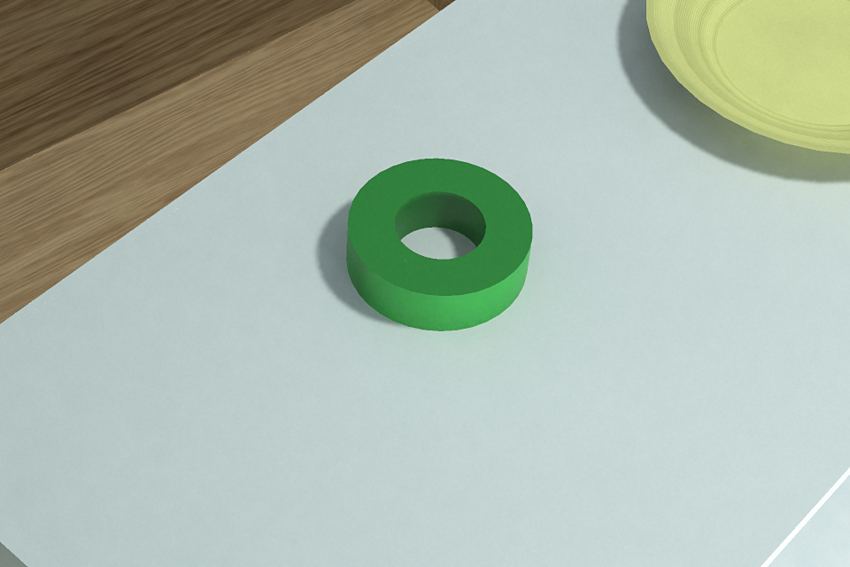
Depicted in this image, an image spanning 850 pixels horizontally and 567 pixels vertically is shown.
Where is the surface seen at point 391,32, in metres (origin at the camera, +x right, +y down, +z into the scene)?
(-0.026, -0.194, 1.357)

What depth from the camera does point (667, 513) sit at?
0.564m

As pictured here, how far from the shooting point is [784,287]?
63.0 cm

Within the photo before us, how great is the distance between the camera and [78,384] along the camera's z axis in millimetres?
584

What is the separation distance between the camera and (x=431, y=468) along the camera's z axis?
0.570 meters

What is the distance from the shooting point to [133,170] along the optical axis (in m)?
1.247

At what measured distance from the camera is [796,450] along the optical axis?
1.913ft

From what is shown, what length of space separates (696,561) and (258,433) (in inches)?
5.78

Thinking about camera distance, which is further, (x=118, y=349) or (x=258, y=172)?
(x=258, y=172)

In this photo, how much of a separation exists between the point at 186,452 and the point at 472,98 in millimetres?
196

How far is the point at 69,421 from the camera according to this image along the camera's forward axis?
0.574m

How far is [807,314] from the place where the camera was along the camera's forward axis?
622 mm

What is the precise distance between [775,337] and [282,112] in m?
0.730

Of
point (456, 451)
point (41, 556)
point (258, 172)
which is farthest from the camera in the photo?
point (258, 172)

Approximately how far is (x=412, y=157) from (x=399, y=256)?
6.9 centimetres

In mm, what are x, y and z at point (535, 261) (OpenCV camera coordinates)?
(40, -8, 631)

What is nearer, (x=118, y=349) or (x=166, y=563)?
(x=166, y=563)

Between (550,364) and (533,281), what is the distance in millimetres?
37

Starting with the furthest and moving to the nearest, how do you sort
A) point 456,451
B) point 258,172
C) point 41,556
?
point 258,172 → point 456,451 → point 41,556

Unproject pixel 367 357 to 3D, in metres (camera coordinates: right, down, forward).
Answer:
(-0.019, 0.025, 0.598)

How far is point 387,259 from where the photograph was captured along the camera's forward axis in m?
0.602

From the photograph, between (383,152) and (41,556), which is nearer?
(41,556)

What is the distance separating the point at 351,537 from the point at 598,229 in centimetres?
16.0
